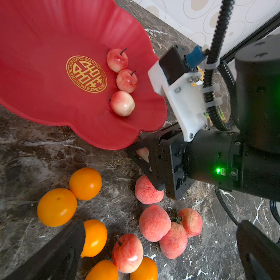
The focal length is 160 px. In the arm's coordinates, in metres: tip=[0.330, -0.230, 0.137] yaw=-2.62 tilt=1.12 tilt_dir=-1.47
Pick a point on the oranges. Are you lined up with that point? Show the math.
Oranges: pixel (56, 207)
Where the gripper would land if lowered straight down: (98, 229)
Gap right in the image ≈ -0.043 m
Gap up in the image ≈ 0.016 m
Image right, in the arm's axes = (cos(yaw), sin(yaw)) = (cos(-2.62), sin(-2.62)) = (-0.867, -0.498)
Image up, in the arm's axes = (-sin(yaw), cos(yaw)) = (0.498, -0.867)
Move = gap right × image right + gap up × image up = -0.043 × (-0.867, -0.498) + 0.016 × (0.498, -0.867) = (0.045, 0.008) m
Target = tip + move = (0.330, -0.230) + (0.045, 0.008) = (0.375, -0.222) m
Distance to move = √(0.045² + 0.008²) = 0.046 m
Lined up (within 0.02 m)? 0.046 ≥ 0.02, so no
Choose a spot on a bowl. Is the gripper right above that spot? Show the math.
Bowl: pixel (30, 80)
Where the gripper would land if lowered straight down: (98, 229)
Gap right in the image ≈ -0.100 m
Gap up in the image ≈ 0.139 m
Image right, in the arm's axes = (cos(yaw), sin(yaw)) = (cos(-2.62), sin(-2.62)) = (-0.867, -0.498)
Image up, in the arm's axes = (-sin(yaw), cos(yaw)) = (0.498, -0.867)
Move = gap right × image right + gap up × image up = -0.100 × (-0.867, -0.498) + 0.139 × (0.498, -0.867) = (0.156, -0.071) m
Target = tip + move = (0.330, -0.230) + (0.156, -0.071) = (0.486, -0.301) m
Distance to move = √(0.156² + (-0.071)²) = 0.171 m
Lined up (within 0.02 m)? 0.171 ≥ 0.02, so no
